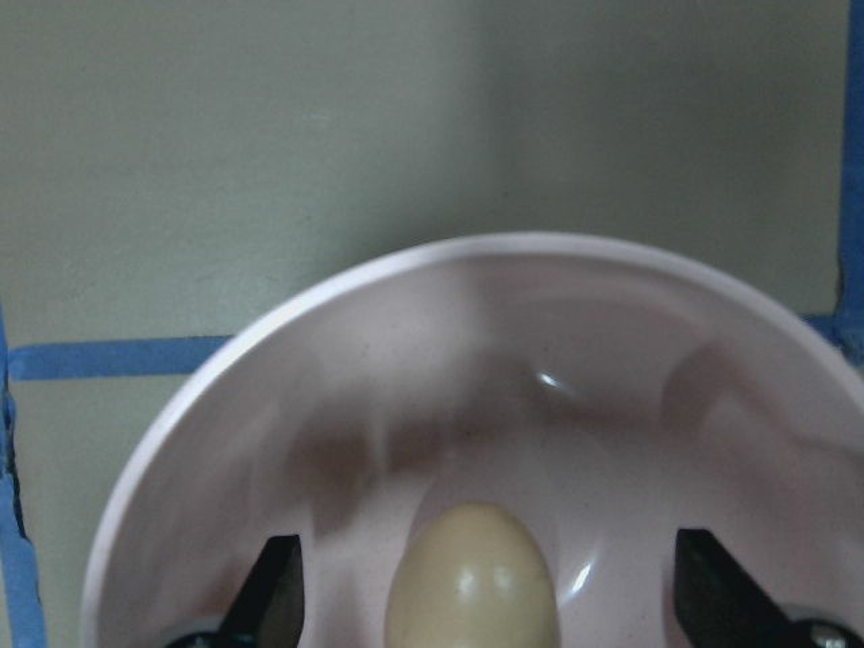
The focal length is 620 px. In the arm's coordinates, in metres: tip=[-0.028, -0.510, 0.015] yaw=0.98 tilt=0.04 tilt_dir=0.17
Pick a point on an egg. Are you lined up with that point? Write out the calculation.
Egg: pixel (473, 581)
Going straight down, the gripper lands at: (483, 550)
Error right in the picture ≈ -0.004 m
Error up in the picture ≈ -0.001 m
Picture right, in the arm's axes = (cos(yaw), sin(yaw)) = (cos(0.98), sin(0.98)) = (0.557, 0.830)
Picture up, in the arm's axes = (-sin(yaw), cos(yaw)) = (-0.830, 0.557)
Move = error right × picture right + error up × picture up = -0.004 × (0.557, 0.830) + (-0.001) × (-0.830, 0.557) = (-0.001, -0.004) m
Goal = tip + move = (-0.028, -0.510) + (-0.001, -0.004) = (-0.029, -0.514) m
Distance to move = √((-0.001)² + (-0.004)²) = 0.004 m
Lined up (within 0.02 m)? 0.004 < 0.02, so yes
